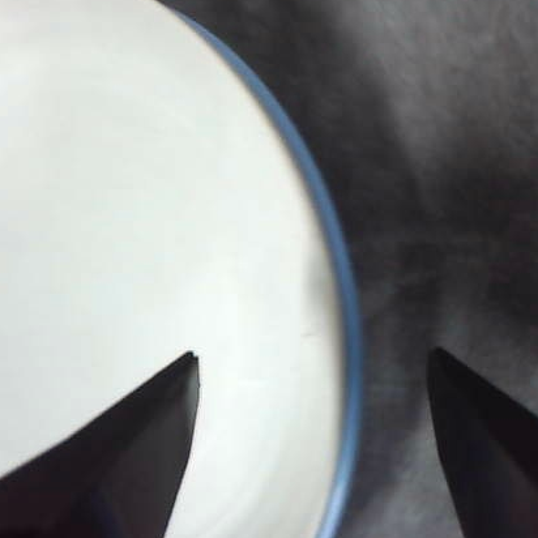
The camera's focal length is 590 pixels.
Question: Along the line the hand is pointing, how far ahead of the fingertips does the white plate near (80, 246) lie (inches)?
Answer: 2.6 in

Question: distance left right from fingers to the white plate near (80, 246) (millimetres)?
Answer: left by 73 mm

